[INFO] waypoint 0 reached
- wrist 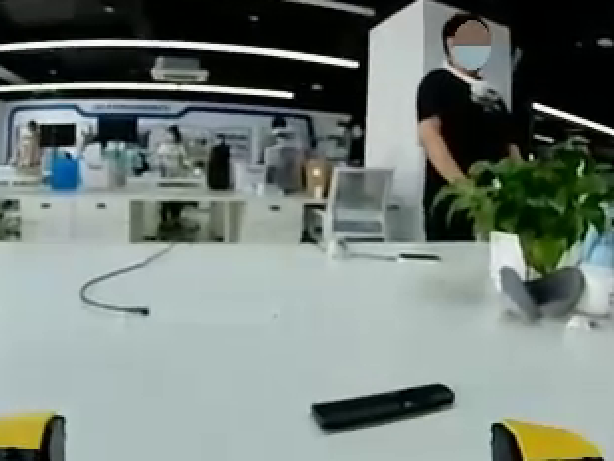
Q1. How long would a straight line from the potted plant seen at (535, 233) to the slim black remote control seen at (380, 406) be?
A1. The real-world distance between the potted plant seen at (535, 233) and the slim black remote control seen at (380, 406) is approximately 0.50 m.

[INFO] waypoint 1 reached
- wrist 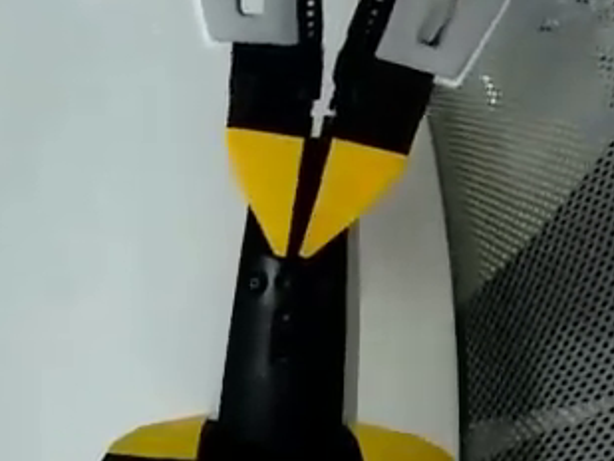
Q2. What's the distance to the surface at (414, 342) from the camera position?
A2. The surface at (414, 342) is at a depth of 0.15 m.

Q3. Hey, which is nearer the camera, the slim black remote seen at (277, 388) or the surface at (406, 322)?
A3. Looking at the slim black remote seen at (277, 388) and the surface at (406, 322), the camera sits closer to the slim black remote seen at (277, 388).

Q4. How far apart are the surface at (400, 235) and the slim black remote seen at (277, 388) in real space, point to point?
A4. The 3D distance between the surface at (400, 235) and the slim black remote seen at (277, 388) comes to 0.08 m.

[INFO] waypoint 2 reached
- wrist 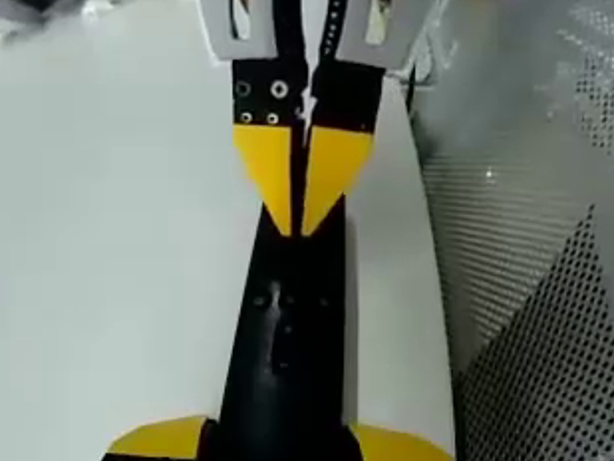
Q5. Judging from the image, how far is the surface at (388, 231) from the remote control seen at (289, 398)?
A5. distance from the surface at (388, 231) to the remote control seen at (289, 398) is roughly 0.10 m

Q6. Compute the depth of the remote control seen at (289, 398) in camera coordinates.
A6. The z-distance from the camera to the remote control seen at (289, 398) is 0.13 m.

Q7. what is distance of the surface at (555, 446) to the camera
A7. The range from the camera to the surface at (555, 446) is 0.12 m.

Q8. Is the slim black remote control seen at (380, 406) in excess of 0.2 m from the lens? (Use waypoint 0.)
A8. yes

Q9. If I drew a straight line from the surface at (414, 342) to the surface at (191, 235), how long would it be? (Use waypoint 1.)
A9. The vector from the surface at (414, 342) to the surface at (191, 235) has a length of 0.10 m.

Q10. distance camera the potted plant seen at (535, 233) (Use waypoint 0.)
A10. In camera coordinates, the potted plant seen at (535, 233) has a depth of 0.70 m.

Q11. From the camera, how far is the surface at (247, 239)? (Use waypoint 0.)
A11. The surface at (247, 239) appears at a camera distance of 2.81 m.

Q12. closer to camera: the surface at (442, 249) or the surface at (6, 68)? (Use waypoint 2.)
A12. Of the surface at (442, 249) and the surface at (6, 68), the shallower in depth is the surface at (442, 249).

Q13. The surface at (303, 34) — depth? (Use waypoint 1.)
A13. The depth of the surface at (303, 34) is 0.09 m.

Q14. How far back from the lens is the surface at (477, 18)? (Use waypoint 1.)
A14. The surface at (477, 18) lies at roughly 0.09 m from the camera.

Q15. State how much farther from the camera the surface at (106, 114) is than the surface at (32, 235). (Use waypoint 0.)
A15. The camera's distance to the surface at (106, 114) is greater than its distance to the surface at (32, 235) by 2.24 m.

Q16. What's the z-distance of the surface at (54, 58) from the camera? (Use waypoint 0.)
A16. The surface at (54, 58) sits 3.90 m from the camera.

